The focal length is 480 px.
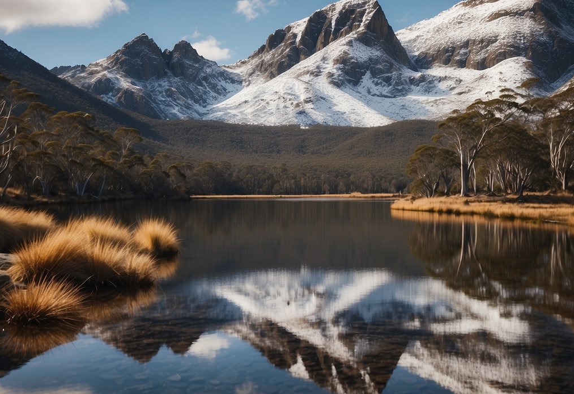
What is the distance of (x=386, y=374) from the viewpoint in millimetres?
6409

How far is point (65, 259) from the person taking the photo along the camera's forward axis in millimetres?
10814

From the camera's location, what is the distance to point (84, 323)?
328 inches

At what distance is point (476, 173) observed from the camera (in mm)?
80465

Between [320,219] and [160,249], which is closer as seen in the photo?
[160,249]

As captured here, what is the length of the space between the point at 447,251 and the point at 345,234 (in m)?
7.02

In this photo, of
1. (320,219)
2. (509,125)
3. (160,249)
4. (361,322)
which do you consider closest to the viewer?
(361,322)

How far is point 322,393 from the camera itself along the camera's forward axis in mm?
5864

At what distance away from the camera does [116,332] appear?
7896 mm

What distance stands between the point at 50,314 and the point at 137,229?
1186 centimetres

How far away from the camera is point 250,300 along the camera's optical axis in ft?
34.7

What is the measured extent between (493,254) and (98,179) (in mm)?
69371

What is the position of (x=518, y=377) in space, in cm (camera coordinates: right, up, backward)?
(294, -229, -630)

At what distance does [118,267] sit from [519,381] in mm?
8960

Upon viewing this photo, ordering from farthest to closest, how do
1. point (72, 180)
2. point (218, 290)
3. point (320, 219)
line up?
point (72, 180)
point (320, 219)
point (218, 290)

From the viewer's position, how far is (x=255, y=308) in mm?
9956

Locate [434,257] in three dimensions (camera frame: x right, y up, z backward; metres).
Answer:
(5.30, -2.15, -17.57)

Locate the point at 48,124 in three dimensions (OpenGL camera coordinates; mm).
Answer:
(-34724, 10551, -69296)

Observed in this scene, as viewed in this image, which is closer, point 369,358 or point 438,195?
point 369,358

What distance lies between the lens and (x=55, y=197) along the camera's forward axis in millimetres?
60178

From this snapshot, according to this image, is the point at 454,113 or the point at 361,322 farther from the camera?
the point at 454,113

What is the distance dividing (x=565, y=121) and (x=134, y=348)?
56.7 metres

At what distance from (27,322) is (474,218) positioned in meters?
35.7
